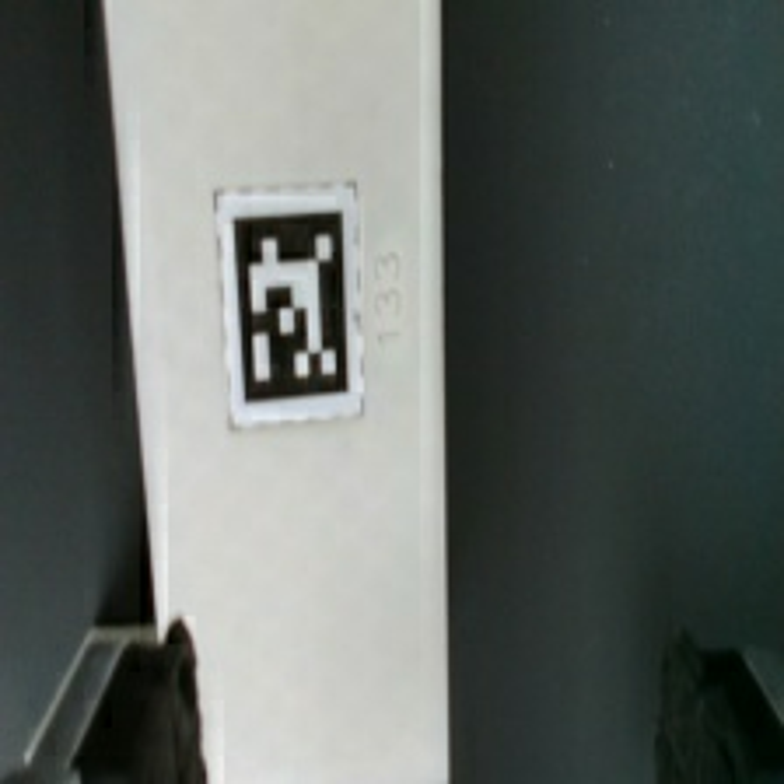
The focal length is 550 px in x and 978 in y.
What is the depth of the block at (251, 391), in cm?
10.4
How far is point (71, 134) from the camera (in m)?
0.125
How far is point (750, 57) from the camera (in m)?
0.137
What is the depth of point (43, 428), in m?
0.132
